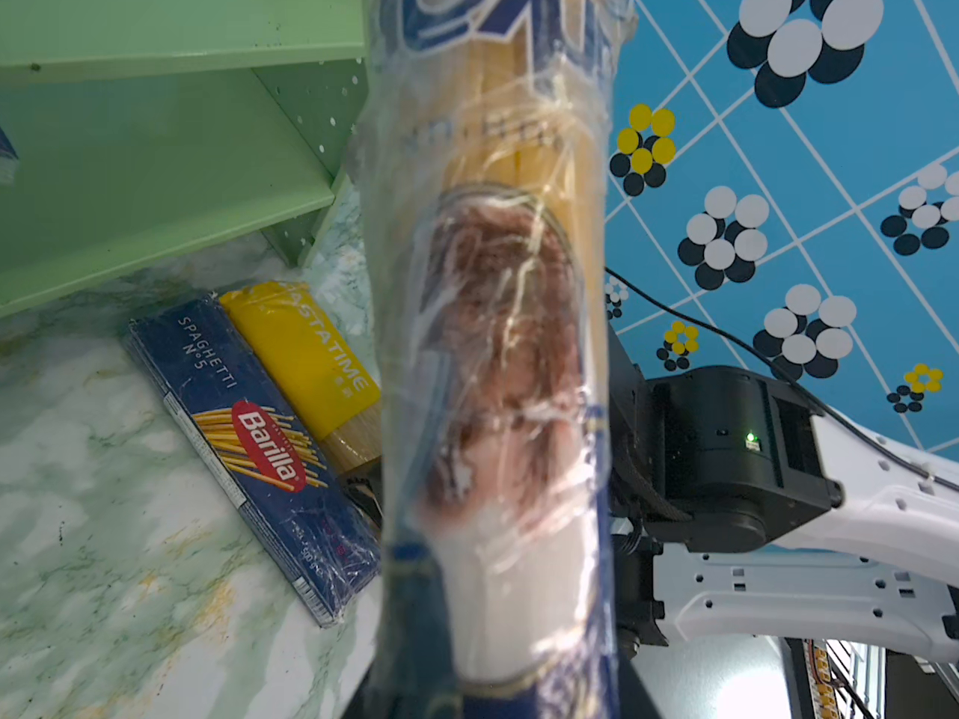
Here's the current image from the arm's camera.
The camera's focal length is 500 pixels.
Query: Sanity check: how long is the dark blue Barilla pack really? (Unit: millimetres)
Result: 260
